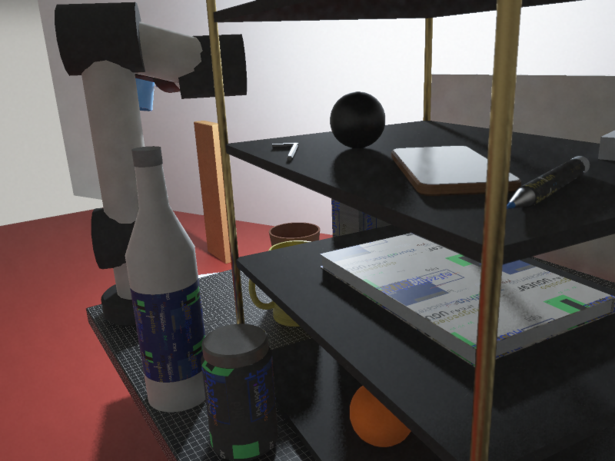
the ball at <357, 120> z distance from camera (cm) = 52.3
depth of the phone at <446, 170> (cm) = 40.1
spatial distance the bottle at <164, 293> to the phone at <446, 170> (cm) = 33.3
